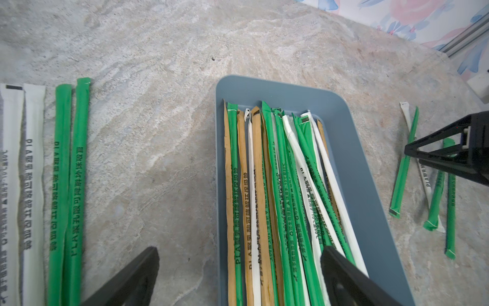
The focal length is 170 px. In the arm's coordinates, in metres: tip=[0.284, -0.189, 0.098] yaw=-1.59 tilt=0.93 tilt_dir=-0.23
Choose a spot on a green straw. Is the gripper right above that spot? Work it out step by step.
Green straw: at (394, 211)
Spot straight below the gripper: (219, 247)
Offset right in the image: about 0.251 m
Offset up in the image: about 0.039 m
Image right, in the arm's axes = (cos(yaw), sin(yaw)) = (cos(-1.59), sin(-1.59)) = (-0.019, -1.000)
Image up, in the arm's axes = (-sin(yaw), cos(yaw)) = (1.000, -0.019)
Move = offset right * image right + offset up * image up = 0.251 * (-0.019, -1.000) + 0.039 * (1.000, -0.019) = (0.034, -0.252) m
Goal = tip + move = (0.284, -0.189) + (0.034, -0.252) = (0.318, -0.441) m
Distance to move = sqrt(0.034^2 + (-0.252)^2) = 0.254 m
Lined up (within 0.02 m)? 0.254 >= 0.02, so no
